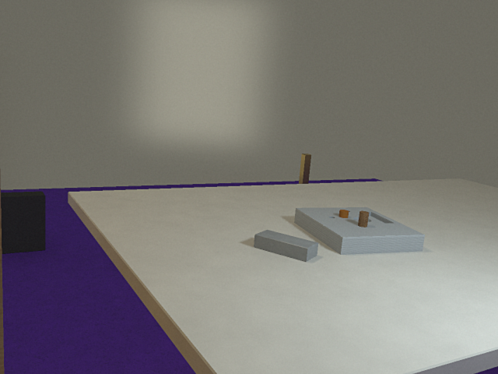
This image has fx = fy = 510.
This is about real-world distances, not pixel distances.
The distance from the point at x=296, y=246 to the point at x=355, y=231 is 16 centimetres.
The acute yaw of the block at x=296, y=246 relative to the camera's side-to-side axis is 33 deg.
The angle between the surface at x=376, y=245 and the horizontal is 90 deg.
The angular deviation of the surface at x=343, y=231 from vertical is 89 deg.
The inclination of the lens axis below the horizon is 12 deg.
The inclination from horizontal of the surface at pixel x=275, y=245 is 89 deg.
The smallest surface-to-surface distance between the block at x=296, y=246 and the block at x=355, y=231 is 5 centimetres.
